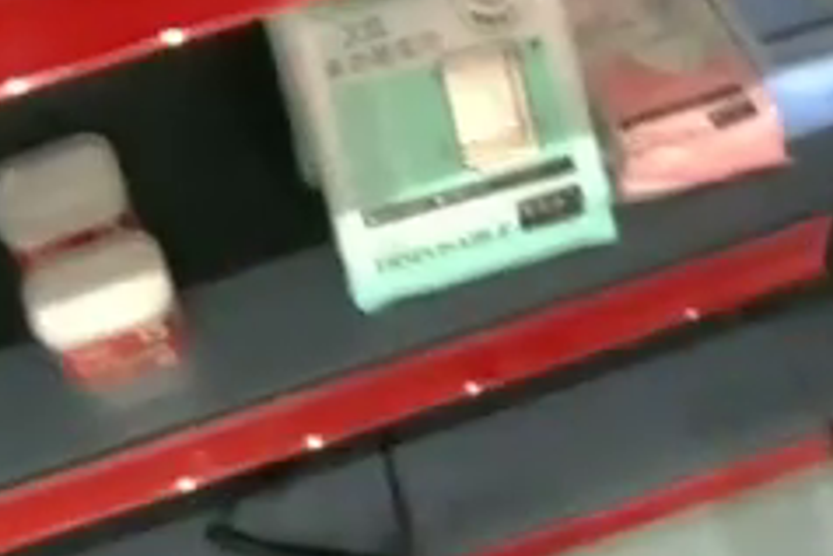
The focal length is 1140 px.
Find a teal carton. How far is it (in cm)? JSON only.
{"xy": [453, 159], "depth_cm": 70.2}
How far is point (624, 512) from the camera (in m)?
1.048
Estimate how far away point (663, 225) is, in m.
0.739
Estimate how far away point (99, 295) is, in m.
0.663
